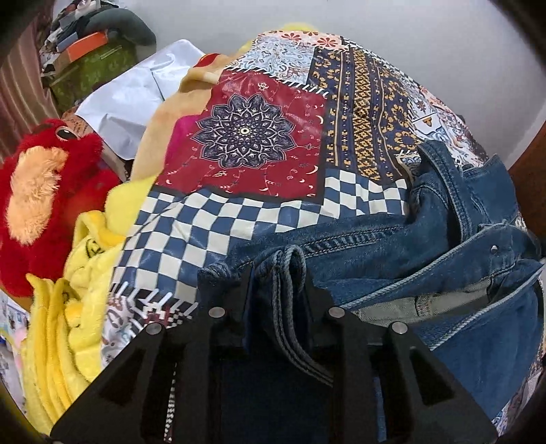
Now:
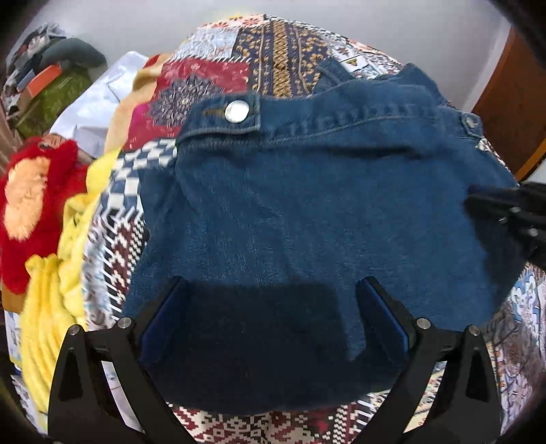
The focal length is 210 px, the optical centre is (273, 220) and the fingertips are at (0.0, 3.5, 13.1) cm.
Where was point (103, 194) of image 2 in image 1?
[129, 262]
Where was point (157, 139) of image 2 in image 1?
[207, 191]
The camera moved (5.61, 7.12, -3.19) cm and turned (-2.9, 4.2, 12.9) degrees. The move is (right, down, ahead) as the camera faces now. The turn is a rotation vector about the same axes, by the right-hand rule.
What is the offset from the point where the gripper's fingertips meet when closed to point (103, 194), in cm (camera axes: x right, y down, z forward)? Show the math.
Same point in image 1: (129, 262)
Lens distortion: too large to triangulate
Depth ~ 14.9 cm
Right of the camera ~ -16.0 cm
Down from the camera ~ -2.4 cm
From the fingertips = (right, down, depth) - fingertips = (-16.0, -2.4, 14.9) - (0.0, 3.5, 13.1) = (-16.0, -5.9, 1.8) cm
Is that point where the fingertips would close? no
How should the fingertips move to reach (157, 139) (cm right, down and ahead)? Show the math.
Same point in image 1: (207, 191)
Lens distortion: too large to triangulate
Depth ~ 19.6 cm
Right of the camera ~ -12.9 cm
Down from the camera ~ -9.0 cm
From the fingertips = (right, down, depth) - fingertips = (-12.9, -9.0, 19.6) - (0.0, 3.5, 13.1) = (-12.9, -12.5, 6.5) cm
Is that point where the fingertips would close? no
